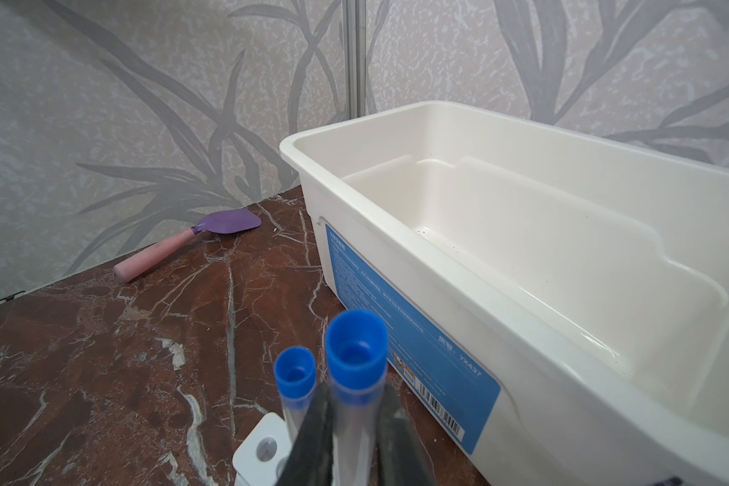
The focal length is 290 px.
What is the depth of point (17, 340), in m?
0.323
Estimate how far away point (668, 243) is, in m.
0.230
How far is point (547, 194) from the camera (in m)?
0.294
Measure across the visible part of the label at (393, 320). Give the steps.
Real span ≈ 17.9 cm
Edge pixels: (328, 249), (485, 421)
Span in pixels = √((485 − 328)² + (421 − 249)²) = 233 px
